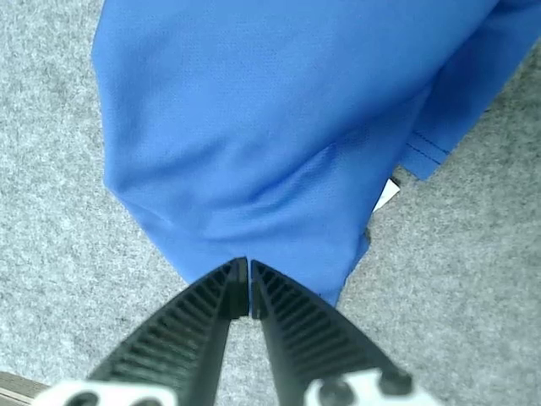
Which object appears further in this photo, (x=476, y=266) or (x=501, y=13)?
(x=476, y=266)

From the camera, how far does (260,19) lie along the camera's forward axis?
0.539ft

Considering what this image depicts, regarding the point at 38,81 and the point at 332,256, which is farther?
the point at 38,81

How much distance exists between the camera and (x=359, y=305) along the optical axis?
23.9cm

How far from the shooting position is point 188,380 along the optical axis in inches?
3.16

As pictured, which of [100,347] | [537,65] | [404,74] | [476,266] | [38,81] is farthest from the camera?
[100,347]

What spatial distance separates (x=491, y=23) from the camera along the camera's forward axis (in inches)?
6.78

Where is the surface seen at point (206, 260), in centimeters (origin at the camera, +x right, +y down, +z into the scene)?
(-3.8, 3.5, 23.3)

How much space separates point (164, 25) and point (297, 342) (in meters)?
0.143

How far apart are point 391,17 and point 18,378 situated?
369 mm

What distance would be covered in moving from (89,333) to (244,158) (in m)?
0.198

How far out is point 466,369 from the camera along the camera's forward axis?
9.15 inches

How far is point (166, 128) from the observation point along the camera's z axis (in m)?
0.184

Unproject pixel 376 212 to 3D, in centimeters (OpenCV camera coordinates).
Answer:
(6.4, 0.5, 22.6)

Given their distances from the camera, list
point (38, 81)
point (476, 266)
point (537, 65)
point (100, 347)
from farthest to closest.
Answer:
point (100, 347) > point (38, 81) > point (476, 266) > point (537, 65)

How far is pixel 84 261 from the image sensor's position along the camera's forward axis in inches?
10.86

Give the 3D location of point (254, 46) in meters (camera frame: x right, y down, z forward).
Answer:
(-0.006, -0.069, 0.167)

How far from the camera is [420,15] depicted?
15.9 cm

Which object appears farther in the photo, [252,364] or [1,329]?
[1,329]

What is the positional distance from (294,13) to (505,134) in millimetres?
130

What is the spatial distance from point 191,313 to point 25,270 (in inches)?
9.79

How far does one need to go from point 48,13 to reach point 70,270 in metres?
0.174

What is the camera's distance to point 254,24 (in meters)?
0.165
